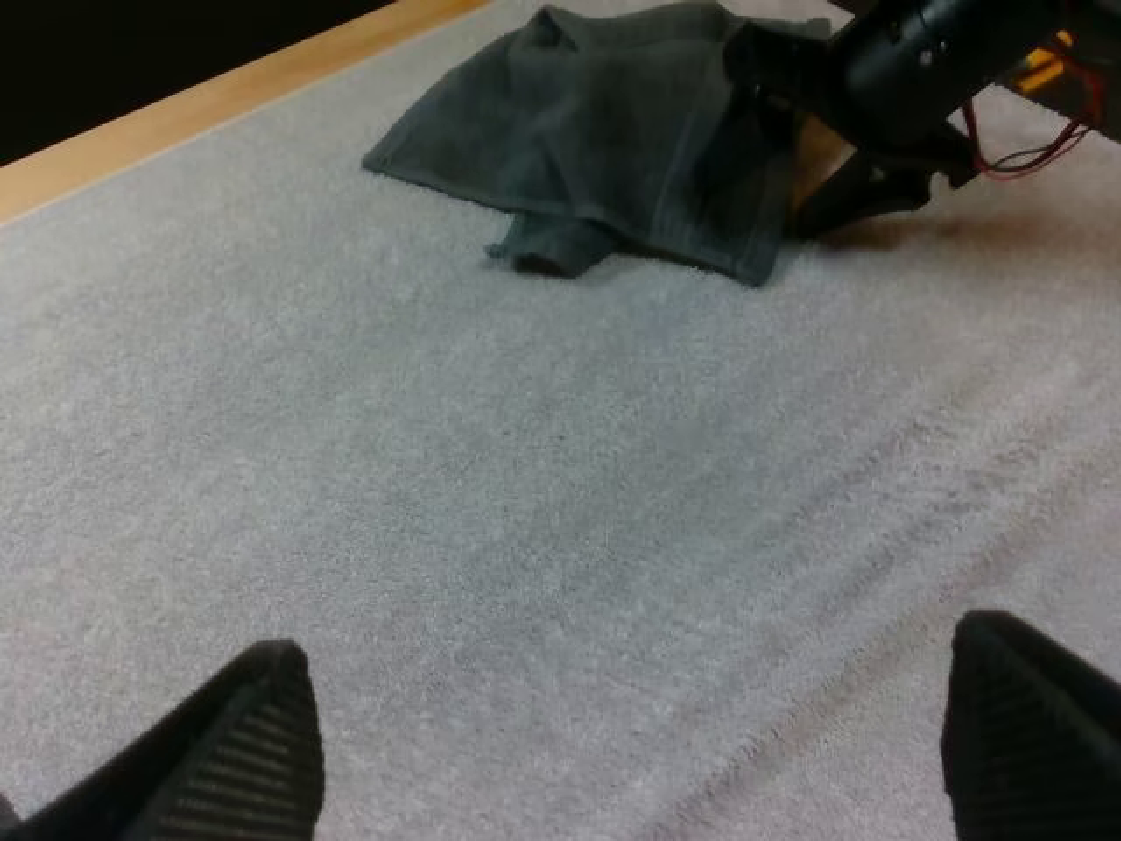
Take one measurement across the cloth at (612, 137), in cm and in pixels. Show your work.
True span ≈ 23.0 cm
Endpoints: (392, 129), (791, 145)
Apparent span = √((791 − 392)² + (145 − 129)²) = 399 px
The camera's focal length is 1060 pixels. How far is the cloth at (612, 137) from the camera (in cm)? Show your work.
Depth = focal length × true span / apparent span = 1060 × 23.0 / 399 = 61.1 cm
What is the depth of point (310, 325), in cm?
54.0
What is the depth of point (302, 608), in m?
0.437
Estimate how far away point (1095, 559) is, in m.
0.456
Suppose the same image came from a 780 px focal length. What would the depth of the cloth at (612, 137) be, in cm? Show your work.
Depth = focal length × true span / apparent span = 780 × 23.0 / 399 = 45.0 cm
